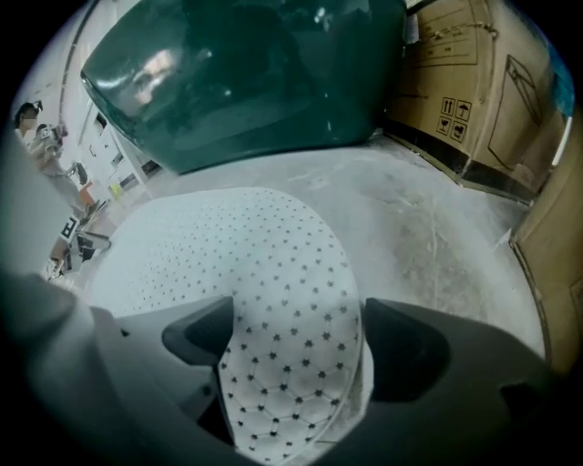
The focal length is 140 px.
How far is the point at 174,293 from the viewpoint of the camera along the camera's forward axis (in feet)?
0.382

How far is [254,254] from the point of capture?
5.56 inches

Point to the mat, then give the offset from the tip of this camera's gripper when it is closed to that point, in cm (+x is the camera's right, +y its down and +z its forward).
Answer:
[228, 245], offset (-7.4, -3.8, 4.7)

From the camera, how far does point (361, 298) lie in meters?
0.103

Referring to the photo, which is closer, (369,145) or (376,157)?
(376,157)

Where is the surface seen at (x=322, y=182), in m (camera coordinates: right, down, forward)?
(0.044, -0.086, 0.227)

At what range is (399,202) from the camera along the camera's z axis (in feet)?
0.568

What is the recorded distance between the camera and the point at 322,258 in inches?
5.09

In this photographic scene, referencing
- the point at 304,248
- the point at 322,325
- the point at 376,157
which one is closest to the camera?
the point at 322,325

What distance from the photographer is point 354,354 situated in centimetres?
8.8

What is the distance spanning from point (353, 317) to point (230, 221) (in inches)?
7.25

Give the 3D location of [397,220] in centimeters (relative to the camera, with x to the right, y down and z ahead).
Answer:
(12.8, -1.5, 15.1)

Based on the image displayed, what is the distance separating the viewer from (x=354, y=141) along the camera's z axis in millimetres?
336

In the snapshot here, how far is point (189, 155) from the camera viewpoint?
0.336 meters

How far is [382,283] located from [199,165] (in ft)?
1.797

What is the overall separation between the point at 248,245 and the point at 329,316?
0.109 metres

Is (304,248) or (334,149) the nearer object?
(304,248)

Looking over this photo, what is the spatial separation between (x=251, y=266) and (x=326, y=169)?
0.751ft
